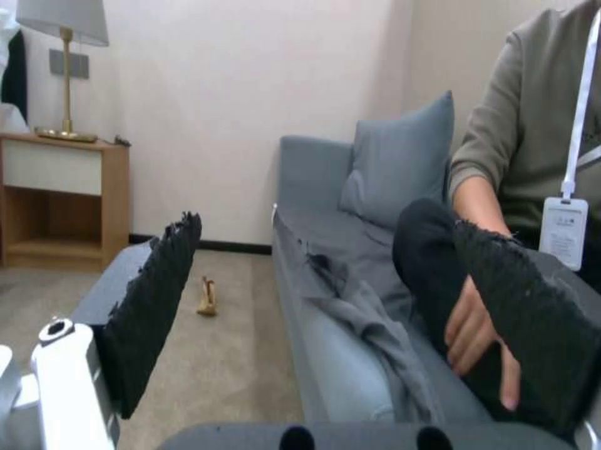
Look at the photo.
camera to the brown wrapper at (208, 298) distance pls
Options: 1.27m | 1.80m
Answer:
1.27m
Looking at this photo, what's the depth of the spot at pixel (123, 157)?
Options: 1.56m | 5.95m | 0.80m | 3.04m
Answer:
1.56m
Depth-wise, the spot at pixel (380, 105) or the spot at pixel (91, 113): which comes first?
Options: the spot at pixel (380, 105) | the spot at pixel (91, 113)
Answer:
the spot at pixel (91, 113)
What depth would a depth sensor at the camera report for the spot at pixel (381, 92)?
Options: 1.95m | 0.95m
Answer:
1.95m
If I'm looking through this camera, how far away is the spot at pixel (246, 304)?
Options: 0.75m | 1.38m
Answer:
1.38m
Where along the depth axis is the spot at pixel (94, 271), counting from the camera?
Options: 1.00m | 1.41m
Answer:
1.41m
If you stretched a string from the brown wrapper at (208, 298) straight to the spot at pixel (380, 105), how long would it be?
Options: 4.18m | 0.80m | 2.41m | 1.39m
Answer:
1.39m
